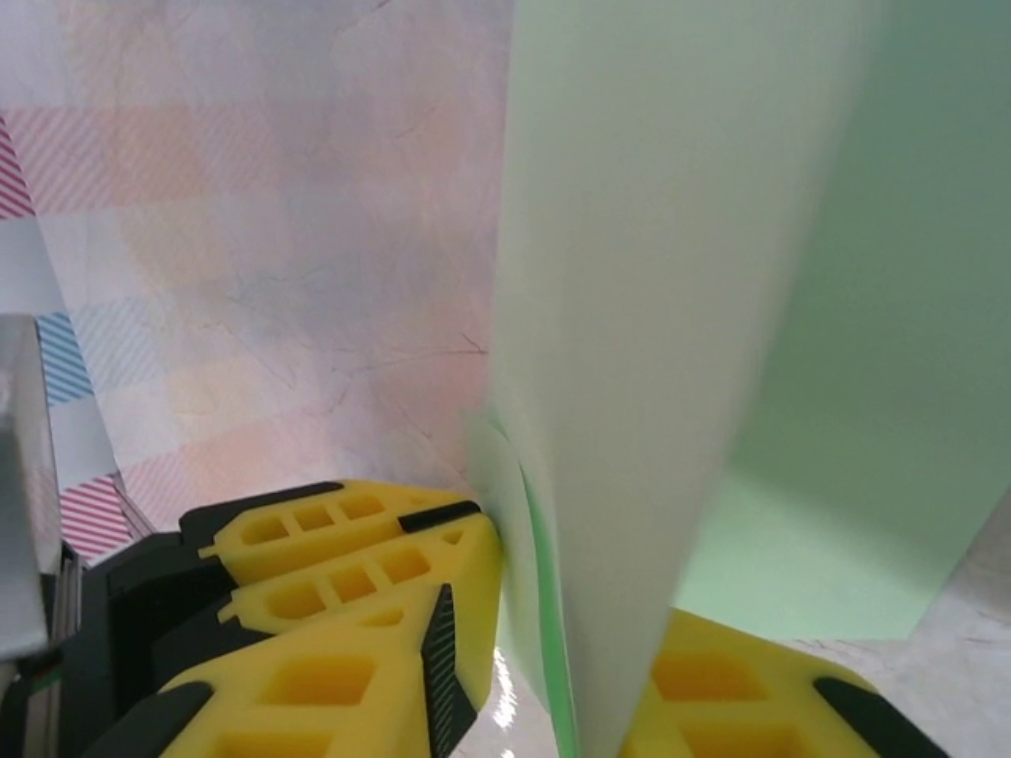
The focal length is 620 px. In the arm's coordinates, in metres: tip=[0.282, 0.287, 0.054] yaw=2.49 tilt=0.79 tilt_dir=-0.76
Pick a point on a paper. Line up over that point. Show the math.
Paper: pixel (672, 127)
Where the gripper would land: (666, 498)
Gap right in the picture ≈ -0.005 m
Gap up in the picture ≈ 0.067 m
Picture right, in the arm's axes = (cos(yaw), sin(yaw)) = (cos(2.49), sin(2.49)) = (-0.795, 0.606)
Picture up, in the arm's axes = (-sin(yaw), cos(yaw)) = (-0.606, -0.795)
Move = gap right × picture right + gap up × picture up = -0.005 × (-0.795, 0.606) + 0.067 × (-0.606, -0.795) = (-0.037, -0.056) m
Target = tip + move = (0.282, 0.287) + (-0.037, -0.056) = (0.245, 0.231) m
Length of the move = √((-0.037)² + (-0.056)²) = 0.067 m
Already lined up (within 0.02 m)? 0.067 ≥ 0.02, so no
